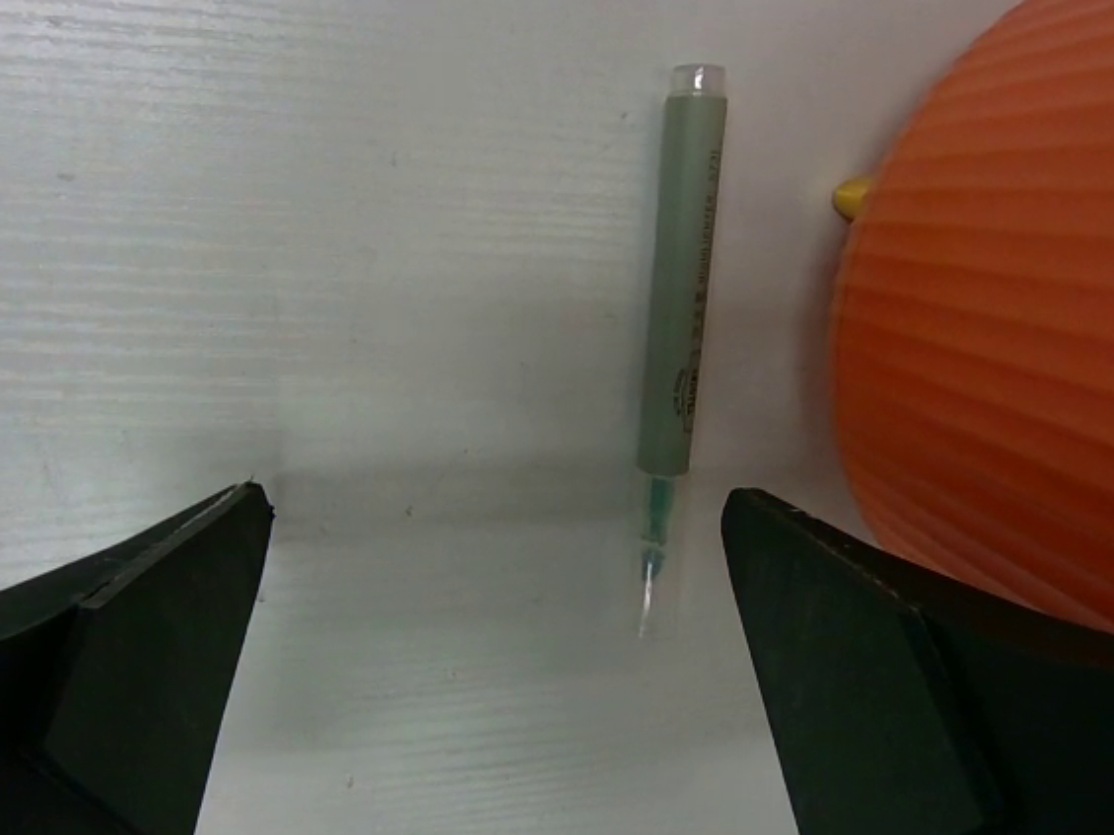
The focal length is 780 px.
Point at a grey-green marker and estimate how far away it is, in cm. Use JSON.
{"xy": [698, 97], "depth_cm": 15.0}
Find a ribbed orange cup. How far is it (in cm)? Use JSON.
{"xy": [982, 289], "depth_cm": 11.3}
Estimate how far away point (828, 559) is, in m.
0.102
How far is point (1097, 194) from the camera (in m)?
0.099
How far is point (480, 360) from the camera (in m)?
0.159
